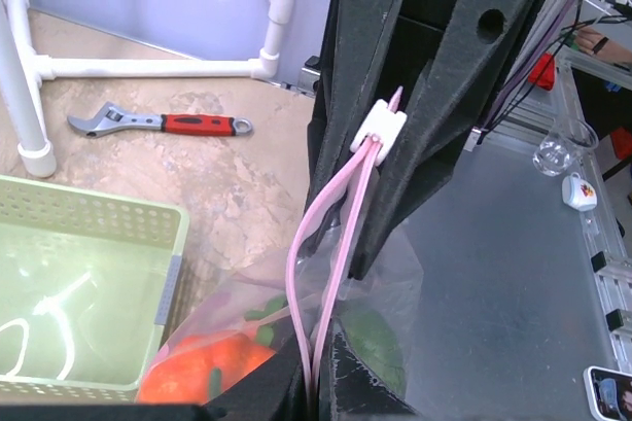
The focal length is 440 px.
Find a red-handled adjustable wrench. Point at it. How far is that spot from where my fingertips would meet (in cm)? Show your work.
Where the fingertips would meet: pixel (321, 323), depth ≈ 14.8 cm
Red-handled adjustable wrench: pixel (112, 118), depth ≈ 63.3 cm
Ahead = object depth − fingertip depth = 63.3 − 14.8 = 48.5 cm
Right of the fingertips ≈ -32.8 cm
Down from the fingertips ≈ -21.5 cm
Distance = √(ahead² + right² + down²) = √(48.5² + (-32.8)² + (-21.5)²) = 62.4 cm
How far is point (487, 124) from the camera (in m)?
0.835
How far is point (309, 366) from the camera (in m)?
0.100
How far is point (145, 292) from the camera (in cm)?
52.1
